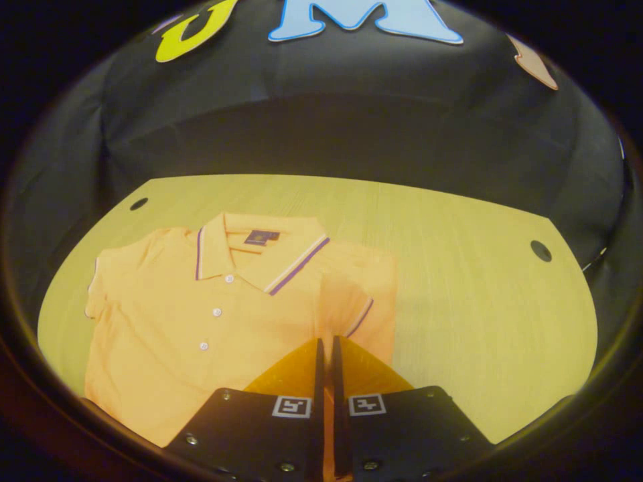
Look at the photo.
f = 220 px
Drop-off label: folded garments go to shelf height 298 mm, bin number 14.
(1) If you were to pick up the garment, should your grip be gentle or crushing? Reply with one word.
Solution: Gentle
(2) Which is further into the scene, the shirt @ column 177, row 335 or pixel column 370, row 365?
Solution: the shirt @ column 177, row 335
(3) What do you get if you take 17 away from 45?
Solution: It's 28.
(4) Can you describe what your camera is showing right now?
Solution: An orange polo shirt with striped trim is lying on a light wooden table in front of my gripper, with a dark covering and some large colourful letters behind it.
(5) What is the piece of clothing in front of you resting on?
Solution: A light wooden table.
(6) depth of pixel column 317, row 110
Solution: 30.9 centimetres
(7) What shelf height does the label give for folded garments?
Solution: The label gives a shelf height of 298 mm.
